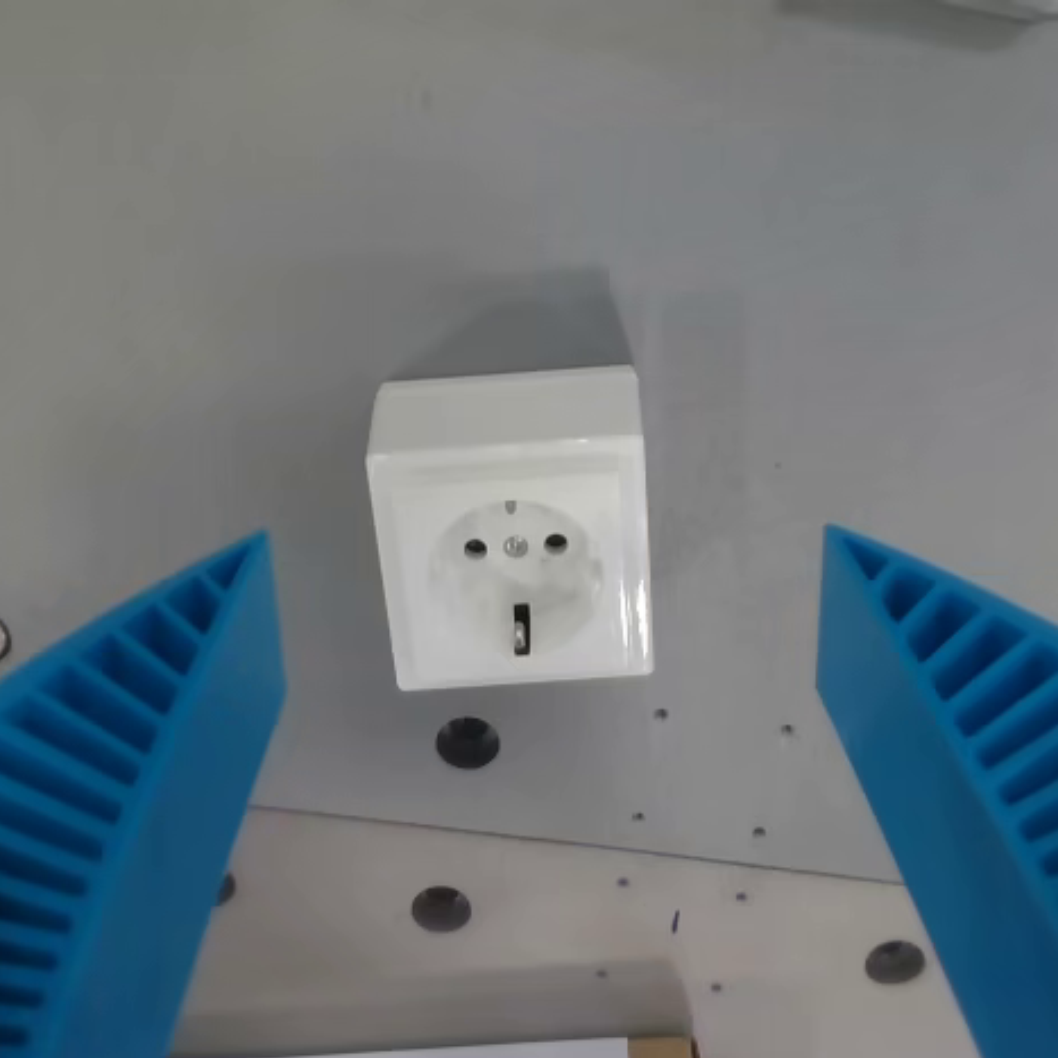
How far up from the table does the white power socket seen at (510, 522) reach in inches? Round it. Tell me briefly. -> In this pose, the height of the white power socket seen at (510, 522) is 2 inches.
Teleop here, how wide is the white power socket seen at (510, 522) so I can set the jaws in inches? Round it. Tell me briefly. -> To fit around the white power socket seen at (510, 522), the fingers should spread 2 inches.
